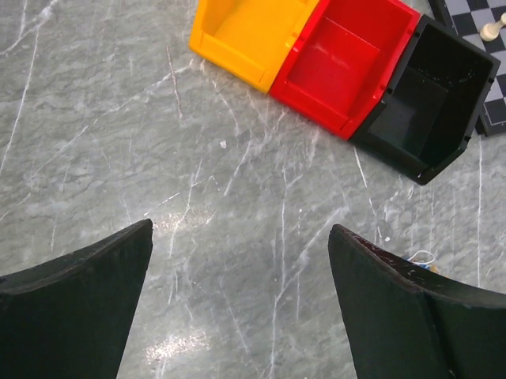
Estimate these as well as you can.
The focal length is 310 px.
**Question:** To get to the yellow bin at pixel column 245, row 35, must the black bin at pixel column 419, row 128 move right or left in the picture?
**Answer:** left

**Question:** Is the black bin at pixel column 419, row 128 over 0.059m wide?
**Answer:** Yes

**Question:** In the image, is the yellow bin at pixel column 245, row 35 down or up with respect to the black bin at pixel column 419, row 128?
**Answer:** up

